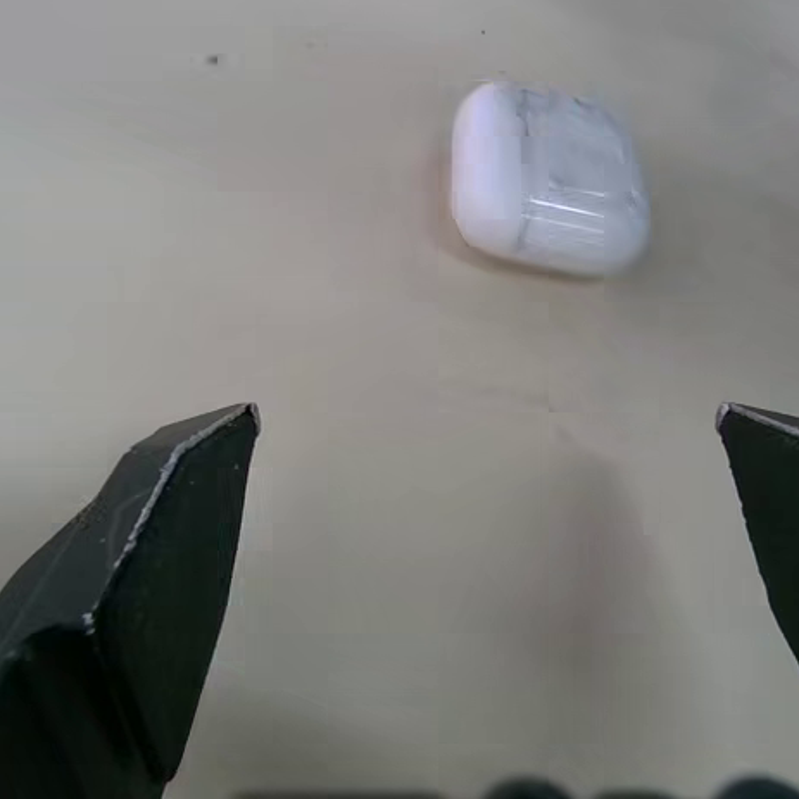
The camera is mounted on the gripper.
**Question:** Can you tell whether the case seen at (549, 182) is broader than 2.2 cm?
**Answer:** yes

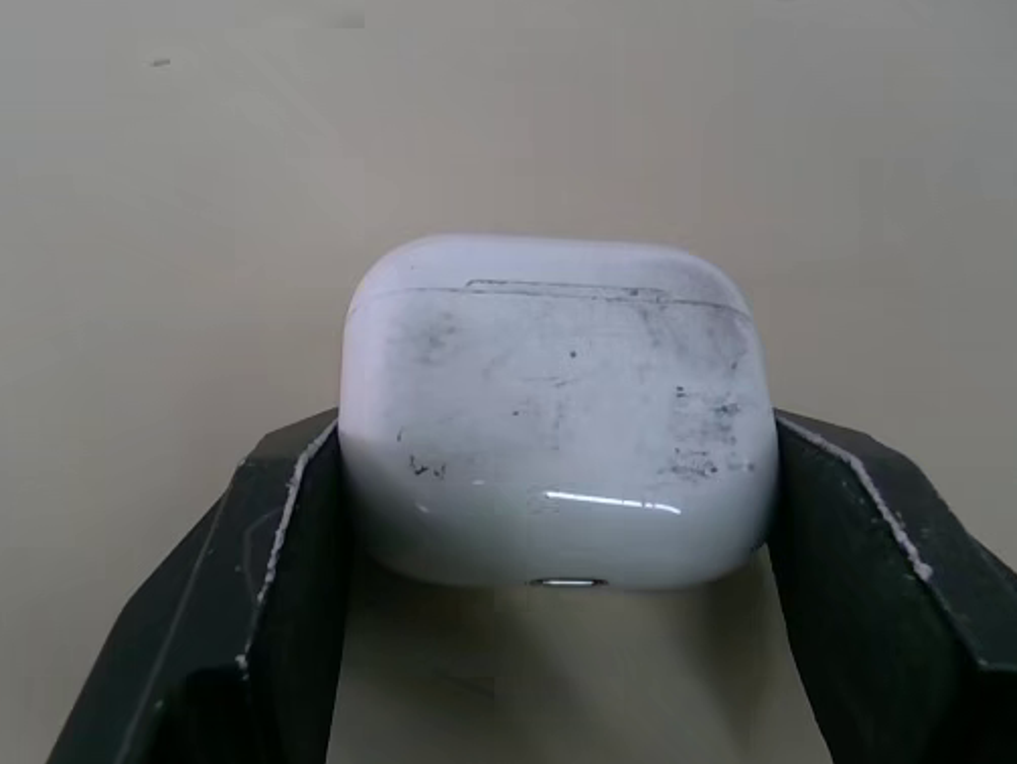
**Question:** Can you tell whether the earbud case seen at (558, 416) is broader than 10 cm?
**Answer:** no

